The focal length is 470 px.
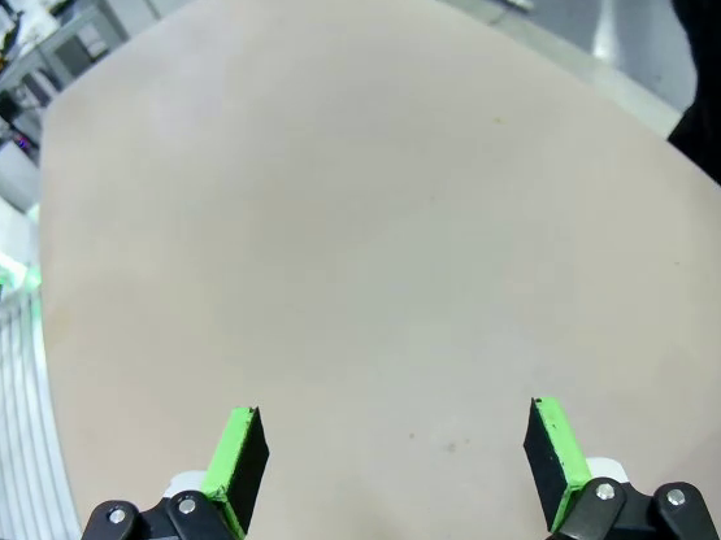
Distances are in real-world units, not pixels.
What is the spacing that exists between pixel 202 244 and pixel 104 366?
0.475ft

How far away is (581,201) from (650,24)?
2238mm

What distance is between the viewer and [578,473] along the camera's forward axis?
9.4 centimetres

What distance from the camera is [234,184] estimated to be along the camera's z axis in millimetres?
449

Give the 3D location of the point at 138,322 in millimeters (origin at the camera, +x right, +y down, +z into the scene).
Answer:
(-201, 46, 393)

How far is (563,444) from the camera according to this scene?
0.342 ft

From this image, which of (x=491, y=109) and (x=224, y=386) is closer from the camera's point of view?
(x=224, y=386)

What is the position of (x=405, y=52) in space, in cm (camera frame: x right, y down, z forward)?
(5.0, -24.6, 49.5)

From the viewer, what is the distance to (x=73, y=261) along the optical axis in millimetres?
468

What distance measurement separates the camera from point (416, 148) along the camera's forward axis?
410 millimetres

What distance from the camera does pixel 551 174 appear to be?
1.181 ft

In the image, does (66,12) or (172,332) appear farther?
(66,12)

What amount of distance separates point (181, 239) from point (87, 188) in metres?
0.22

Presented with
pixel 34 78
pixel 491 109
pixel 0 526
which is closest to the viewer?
pixel 491 109

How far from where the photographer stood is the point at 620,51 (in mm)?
1726

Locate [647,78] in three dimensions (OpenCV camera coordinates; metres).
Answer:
(1.195, -0.820, 1.614)

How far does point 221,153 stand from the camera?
1.576 feet

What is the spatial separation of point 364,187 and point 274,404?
195 millimetres

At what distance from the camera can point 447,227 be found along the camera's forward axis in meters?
0.36

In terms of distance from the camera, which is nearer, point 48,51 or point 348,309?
point 348,309

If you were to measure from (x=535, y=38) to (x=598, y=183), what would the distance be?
1932 millimetres

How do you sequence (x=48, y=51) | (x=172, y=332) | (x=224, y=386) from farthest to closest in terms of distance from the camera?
(x=48, y=51), (x=172, y=332), (x=224, y=386)

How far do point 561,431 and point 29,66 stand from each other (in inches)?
89.61
